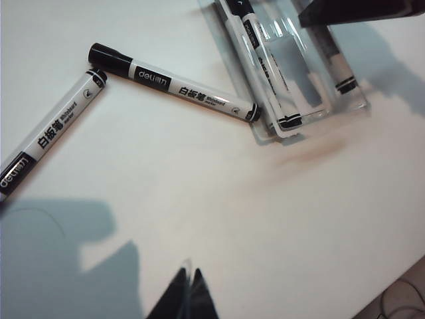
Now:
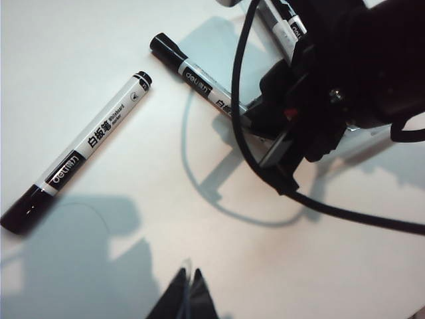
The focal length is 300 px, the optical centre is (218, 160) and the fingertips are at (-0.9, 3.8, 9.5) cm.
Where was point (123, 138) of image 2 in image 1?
[78, 137]
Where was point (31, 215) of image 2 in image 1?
out of view
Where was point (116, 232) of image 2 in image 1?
[87, 240]
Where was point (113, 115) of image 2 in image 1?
[65, 113]
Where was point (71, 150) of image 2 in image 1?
[19, 152]
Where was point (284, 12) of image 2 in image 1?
[239, 9]
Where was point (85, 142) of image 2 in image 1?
[35, 143]
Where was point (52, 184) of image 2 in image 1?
[0, 189]
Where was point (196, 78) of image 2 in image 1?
[152, 74]
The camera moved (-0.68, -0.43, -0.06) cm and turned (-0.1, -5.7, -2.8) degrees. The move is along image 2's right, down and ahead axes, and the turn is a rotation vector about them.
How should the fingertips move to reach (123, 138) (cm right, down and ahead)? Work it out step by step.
Same point in image 1: (78, 137)
Lens distortion: small, but the shift is too small to rely on once the turn is undone
Depth ≈ 23.3 cm
Right of the camera = (x − centre x) × depth / focal length = (123 − 218) × 23.3 / 300 = -7.4 cm
Down from the camera = (y − centre y) × depth / focal length = (138 − 160) × 23.3 / 300 = -1.7 cm
From the fingertips = (right, down, depth) − fingertips = (-7.4, -1.7, 23.3) − (-0.9, 3.8, 9.5) = (-6.5, -5.5, 13.8) cm
Between the fingers? no
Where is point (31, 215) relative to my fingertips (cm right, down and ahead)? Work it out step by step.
Same point in image 1: out of view, so can't triangulate
Depth ≈ 19.7 cm
Right of the camera ≈ -12.1 cm
Down from the camera ≈ 3.6 cm
From the fingertips = (right, down, depth) − fingertips = (-12.1, 3.6, 19.7) − (-0.9, 3.8, 9.5) = (-11.2, -0.2, 10.2) cm
Between the fingers? no
